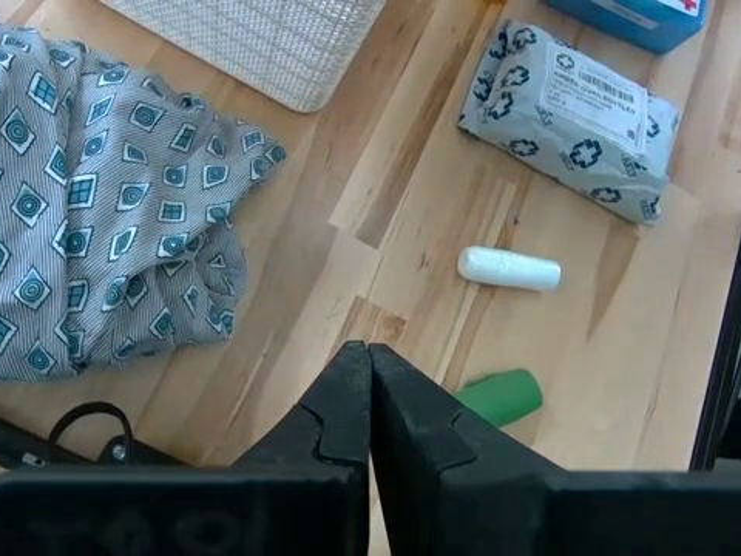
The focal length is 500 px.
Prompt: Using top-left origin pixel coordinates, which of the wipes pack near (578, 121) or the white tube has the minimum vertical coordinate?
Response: The wipes pack

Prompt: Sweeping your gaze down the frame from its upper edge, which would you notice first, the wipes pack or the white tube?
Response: The wipes pack

